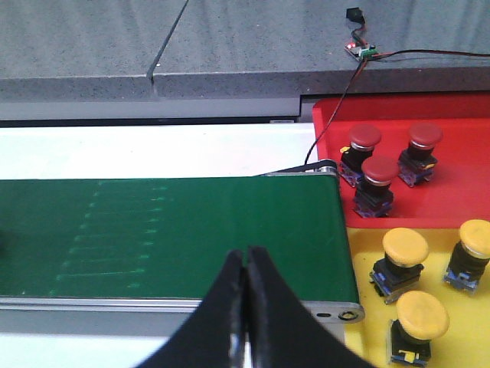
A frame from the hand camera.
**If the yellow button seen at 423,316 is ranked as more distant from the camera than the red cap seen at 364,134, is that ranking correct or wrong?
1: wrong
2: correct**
1

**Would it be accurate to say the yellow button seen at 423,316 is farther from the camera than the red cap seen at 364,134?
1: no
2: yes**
1

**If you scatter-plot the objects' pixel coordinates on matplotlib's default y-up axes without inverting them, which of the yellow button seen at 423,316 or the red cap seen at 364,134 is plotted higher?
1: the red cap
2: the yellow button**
2

